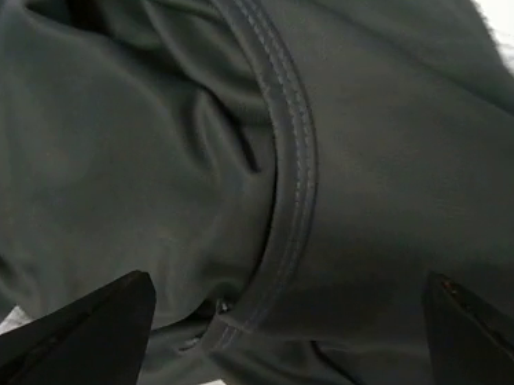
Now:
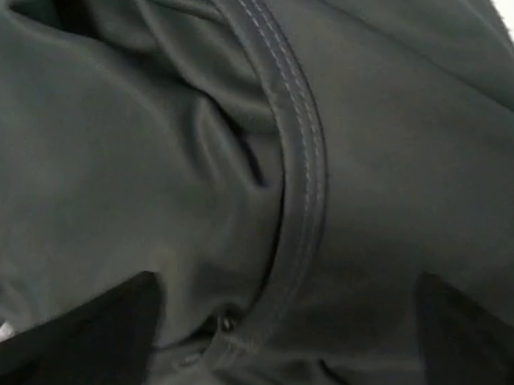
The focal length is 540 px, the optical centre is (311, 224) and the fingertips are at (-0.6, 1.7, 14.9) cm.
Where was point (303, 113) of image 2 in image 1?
[294, 105]
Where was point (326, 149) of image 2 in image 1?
[316, 138]
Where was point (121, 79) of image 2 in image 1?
[127, 73]
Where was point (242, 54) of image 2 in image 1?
[239, 50]
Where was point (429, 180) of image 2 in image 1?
[415, 170]
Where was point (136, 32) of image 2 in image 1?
[142, 30]
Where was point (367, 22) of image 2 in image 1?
[356, 22]
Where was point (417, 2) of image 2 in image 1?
[402, 4]
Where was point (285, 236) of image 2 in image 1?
[277, 223]
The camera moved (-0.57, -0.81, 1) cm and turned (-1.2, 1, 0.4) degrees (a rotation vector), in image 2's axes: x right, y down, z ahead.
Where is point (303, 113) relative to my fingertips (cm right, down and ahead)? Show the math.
Same point in image 1: (294, 105)
Lens distortion: small
With the camera's turn undone = (294, 105) rotated by (1.2, -1, -0.4) degrees = (284, 93)
Disparity in y = 93 − 113 = -20 px
Pixels from centre = 93 − 224 = -131 px
Depth = (focal length × move down − pixels from centre × move ahead) ÷ disparity = (540 × (-0.81) − (-131) × 1) ÷ (-20) = (-437.4 − (-131)) ÷ (-20) = -306.4 ÷ (-20) = 15.3 cm
Right of the camera = (x − centre x) × depth ÷ focal length = (303 − 311) × 15.3 ÷ 540 = -0.2 cm
Down from the camera = (y − centre y) × depth ÷ focal length = (113 − 224) × 15.3 ÷ 540 = -3.1 cm
From the fingertips = (right, down, depth) − fingertips = (-0.2, -3.1, 15.3) − (-0.6, 1.7, 14.9) = (0.4, -4.8, 0.4) cm
Between the fingers? no
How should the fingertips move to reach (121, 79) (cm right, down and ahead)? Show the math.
Same point in image 1: (127, 73)
Lens distortion: small
With the camera's turn undone = (127, 73) rotated by (1.2, -1, -0.4) degrees = (114, 61)
Disparity in y = 61 − 79 = -18 px
Pixels from centre = 61 − 224 = -163 px
Depth = (focal length × move down − pixels from centre × move ahead) ÷ disparity = (540 × (-0.81) − (-163) × 1) ÷ (-18) = (-437.4 − (-163)) ÷ (-18) = -274.4 ÷ (-18) = 15.2 cm
Right of the camera = (x − centre x) × depth ÷ focal length = (121 − 311) × 15.2 ÷ 540 = -5.3 cm
Down from the camera = (y − centre y) × depth ÷ focal length = (79 − 224) × 15.2 ÷ 540 = -4.1 cm
From the fingertips = (right, down, depth) − fingertips = (-5.3, -4.1, 15.2) − (-0.6, 1.7, 14.9) = (-4.7, -5.8, 0.3) cm
Between the fingers? no
